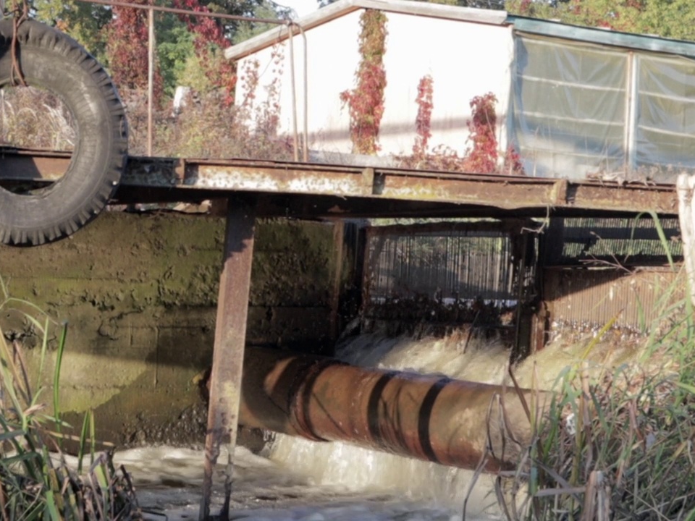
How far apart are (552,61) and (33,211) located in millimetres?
10576

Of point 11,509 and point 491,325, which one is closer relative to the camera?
point 11,509

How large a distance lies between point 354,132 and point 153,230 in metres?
6.67

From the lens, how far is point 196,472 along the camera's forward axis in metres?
10.7

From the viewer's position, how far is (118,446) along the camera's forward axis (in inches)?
436

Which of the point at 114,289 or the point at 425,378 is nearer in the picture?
the point at 425,378

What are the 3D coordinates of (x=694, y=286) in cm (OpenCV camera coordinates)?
(199, 15, 625)

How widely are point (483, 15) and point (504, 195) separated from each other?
8.34 meters

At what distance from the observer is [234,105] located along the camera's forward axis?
66.7ft

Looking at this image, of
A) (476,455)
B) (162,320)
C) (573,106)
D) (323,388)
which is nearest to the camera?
(476,455)

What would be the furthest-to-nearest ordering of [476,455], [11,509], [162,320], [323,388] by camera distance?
[162,320]
[323,388]
[476,455]
[11,509]

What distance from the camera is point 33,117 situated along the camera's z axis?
13.9 meters

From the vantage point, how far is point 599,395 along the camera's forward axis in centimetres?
550

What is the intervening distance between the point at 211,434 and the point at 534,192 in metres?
3.00

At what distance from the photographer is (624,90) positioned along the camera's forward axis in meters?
16.6

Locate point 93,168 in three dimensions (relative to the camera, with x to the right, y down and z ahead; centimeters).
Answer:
(-166, -60, 707)

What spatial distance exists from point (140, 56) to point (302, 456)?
1315 cm

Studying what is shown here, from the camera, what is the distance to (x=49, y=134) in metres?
13.9

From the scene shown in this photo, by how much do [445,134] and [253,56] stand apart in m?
5.17

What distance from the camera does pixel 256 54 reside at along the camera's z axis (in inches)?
788

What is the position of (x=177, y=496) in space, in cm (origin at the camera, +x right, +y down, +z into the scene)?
(-152, 210, 962)

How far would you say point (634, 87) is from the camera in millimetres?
16578

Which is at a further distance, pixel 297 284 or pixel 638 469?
pixel 297 284
